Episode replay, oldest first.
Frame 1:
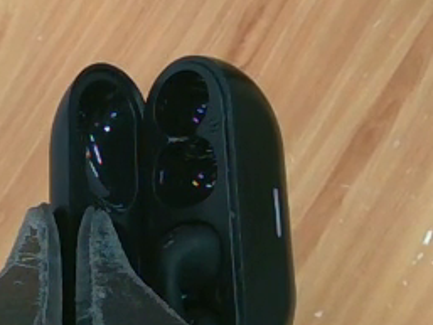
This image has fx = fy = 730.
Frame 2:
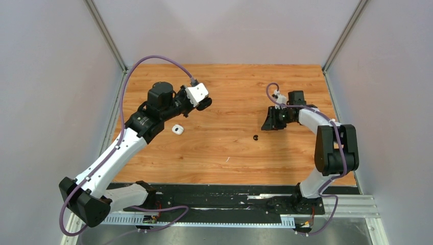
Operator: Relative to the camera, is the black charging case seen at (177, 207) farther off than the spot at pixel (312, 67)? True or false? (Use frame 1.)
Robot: false
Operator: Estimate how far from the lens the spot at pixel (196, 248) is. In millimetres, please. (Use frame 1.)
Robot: approx. 141 millimeters
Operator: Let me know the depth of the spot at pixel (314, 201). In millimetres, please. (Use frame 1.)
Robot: approx. 434 millimeters
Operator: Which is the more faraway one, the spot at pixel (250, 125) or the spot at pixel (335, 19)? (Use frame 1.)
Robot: the spot at pixel (335, 19)
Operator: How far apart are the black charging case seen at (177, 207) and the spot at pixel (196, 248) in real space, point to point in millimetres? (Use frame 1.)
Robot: approx. 10 millimeters
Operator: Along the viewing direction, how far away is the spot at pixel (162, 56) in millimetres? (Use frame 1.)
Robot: approx. 485 millimeters
